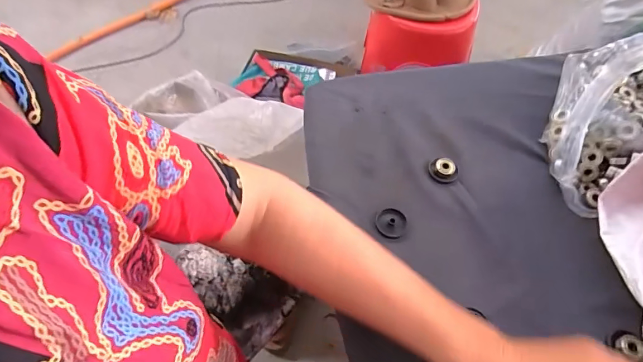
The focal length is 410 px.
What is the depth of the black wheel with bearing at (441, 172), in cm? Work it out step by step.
Edges: (428, 170), (458, 170)
Real size ≈ 3.4 cm
Apparent size = 458 - 428 = 30 px
Distance = focal length * real size / apparent size = 410 * 3.4 / 30 = 46.5 cm
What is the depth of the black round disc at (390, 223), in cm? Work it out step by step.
Edges: (374, 223), (407, 223)
Real size ≈ 3.4 cm
Apparent size = 407 - 374 = 33 px
Distance = focal length * real size / apparent size = 410 * 3.4 / 33 = 42.2 cm
